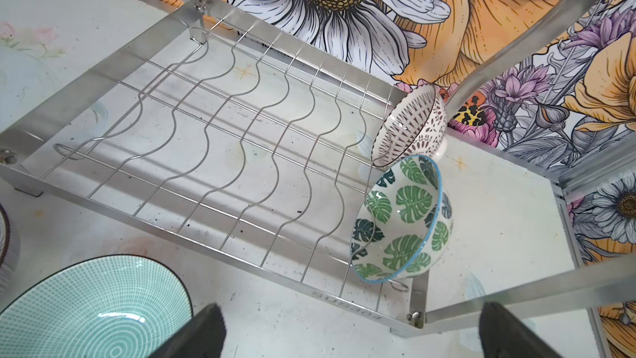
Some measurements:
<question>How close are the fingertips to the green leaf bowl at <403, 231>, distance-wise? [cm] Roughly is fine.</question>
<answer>20 centimeters.</answer>
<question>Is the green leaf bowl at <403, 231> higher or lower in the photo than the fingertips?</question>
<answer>Higher.</answer>
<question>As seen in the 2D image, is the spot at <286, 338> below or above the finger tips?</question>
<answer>Below.</answer>
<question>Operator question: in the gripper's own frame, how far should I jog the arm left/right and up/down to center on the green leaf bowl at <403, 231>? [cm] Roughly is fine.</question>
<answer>Right 6 centimeters, then down 10 centimeters.</answer>
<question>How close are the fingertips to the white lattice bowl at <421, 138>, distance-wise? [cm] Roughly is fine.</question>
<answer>21 centimeters.</answer>
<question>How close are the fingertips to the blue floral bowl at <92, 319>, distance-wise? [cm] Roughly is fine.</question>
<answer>23 centimeters.</answer>
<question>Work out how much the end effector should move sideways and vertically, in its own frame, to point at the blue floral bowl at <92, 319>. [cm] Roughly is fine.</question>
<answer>Left 19 centimeters, then down 10 centimeters.</answer>
